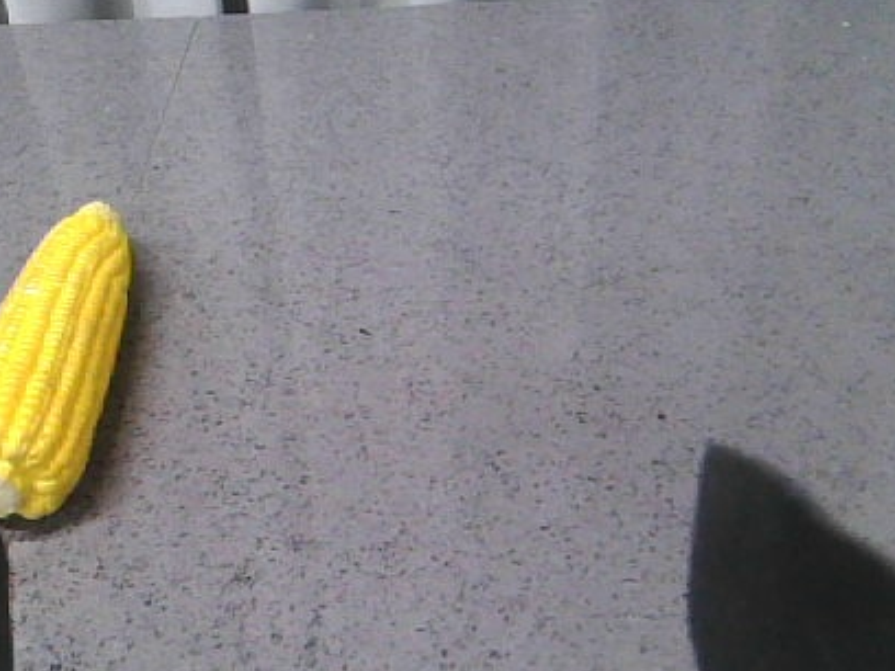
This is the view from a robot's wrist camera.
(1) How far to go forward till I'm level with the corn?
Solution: ~23.1 centimetres
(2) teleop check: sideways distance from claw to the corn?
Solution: 11.0 centimetres to the left
